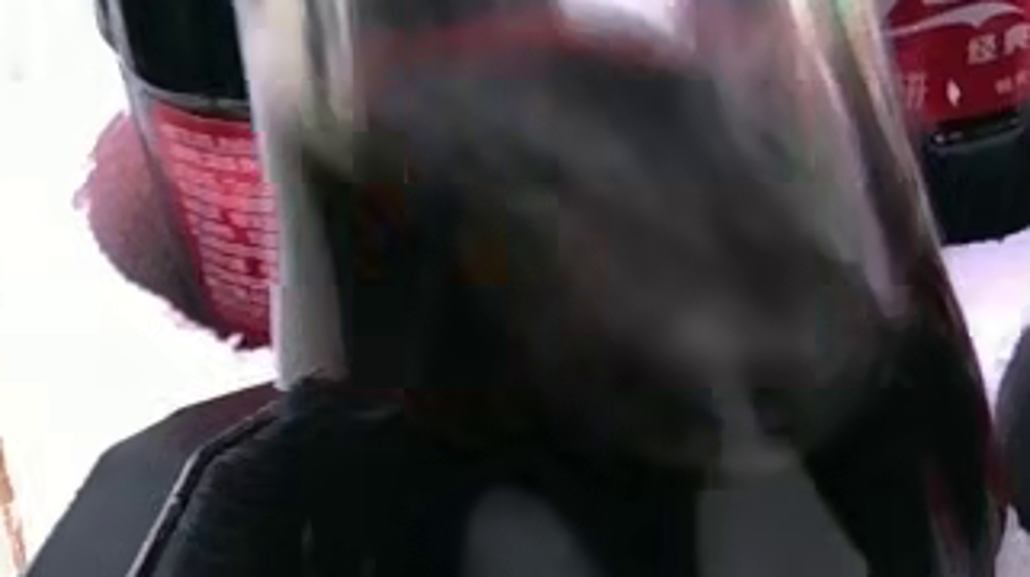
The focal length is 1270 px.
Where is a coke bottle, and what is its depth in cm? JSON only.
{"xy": [643, 408], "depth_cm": 7.1}
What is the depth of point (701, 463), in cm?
7.2
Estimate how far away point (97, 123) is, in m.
0.16
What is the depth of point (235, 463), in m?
0.08
